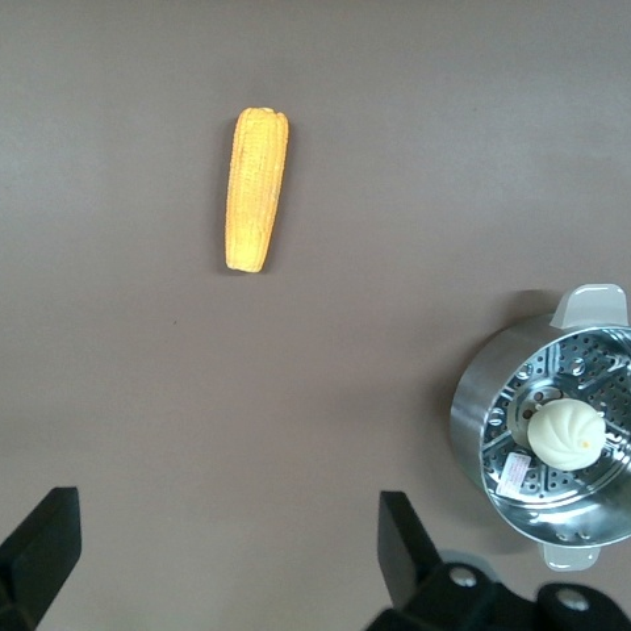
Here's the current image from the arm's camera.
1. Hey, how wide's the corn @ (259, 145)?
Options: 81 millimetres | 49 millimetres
49 millimetres
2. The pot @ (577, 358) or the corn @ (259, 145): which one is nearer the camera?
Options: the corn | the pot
the corn
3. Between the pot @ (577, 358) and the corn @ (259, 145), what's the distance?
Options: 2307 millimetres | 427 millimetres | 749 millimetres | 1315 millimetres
427 millimetres
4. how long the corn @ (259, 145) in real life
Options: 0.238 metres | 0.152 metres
0.152 metres
